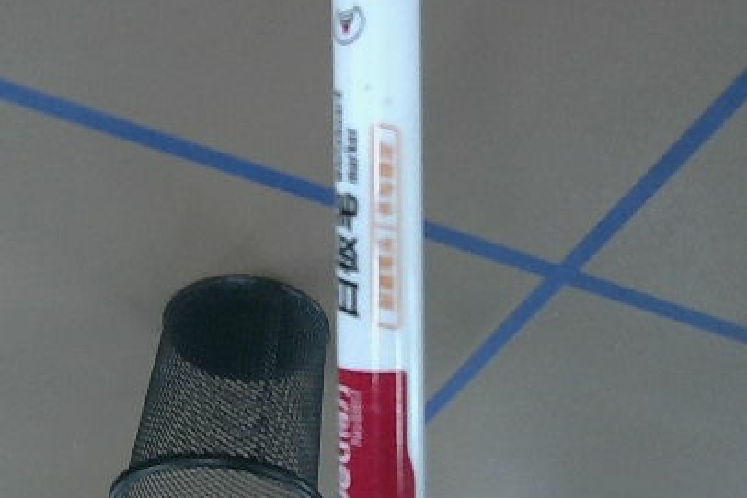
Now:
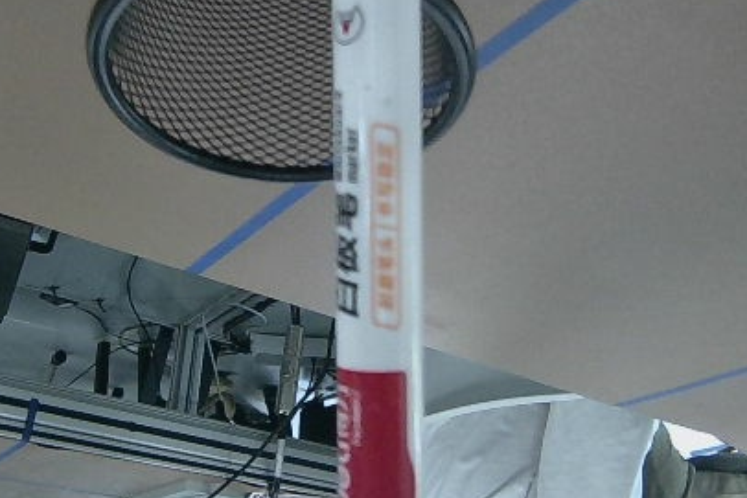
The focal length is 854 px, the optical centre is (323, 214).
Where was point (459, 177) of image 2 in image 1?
[447, 491]
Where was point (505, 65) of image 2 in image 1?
[441, 418]
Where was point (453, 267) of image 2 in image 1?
out of view
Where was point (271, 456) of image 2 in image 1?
out of view
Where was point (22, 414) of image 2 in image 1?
out of view
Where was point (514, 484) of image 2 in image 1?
out of view
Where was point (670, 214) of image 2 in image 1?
out of view
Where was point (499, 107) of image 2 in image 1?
[451, 444]
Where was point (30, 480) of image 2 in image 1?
out of view
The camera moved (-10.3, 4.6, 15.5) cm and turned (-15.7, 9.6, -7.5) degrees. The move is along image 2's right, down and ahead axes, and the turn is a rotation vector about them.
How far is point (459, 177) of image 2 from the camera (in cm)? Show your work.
Match in image 1: (447, 491)
Lens distortion: small
Without the rotation = (447, 491) rotated by (15.7, -9.6, 7.5) degrees = (280, 251)
Parallax in x = 280 - 459 = -179 px
Pixels from centre = 280 - 323 = -43 px
Depth = (focal length · move right - pixels from centre · move ahead) / parallax = (854 · (-10.3) - (-43) · 15.5) / (-179) = (-8796.2 - (-666.5)) / (-179) = -8129.7 / (-179) = 45.4 cm
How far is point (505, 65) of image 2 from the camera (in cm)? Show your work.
Match in image 1: (441, 418)
Lens distortion: small
Without the rotation = (441, 418) rotated by (15.7, -9.6, 7.5) degrees = (284, 184)
Parallax in x = 284 - 505 = -221 px
Pixels from centre = 284 - 323 = -39 px
Depth = (focal length · move right - pixels from centre · move ahead) / parallax = (854 · (-10.3) - (-39) · 15.5) / (-221) = (-8796.2 - (-604.5)) / (-221) = -8191.7 / (-221) = 37.1 cm
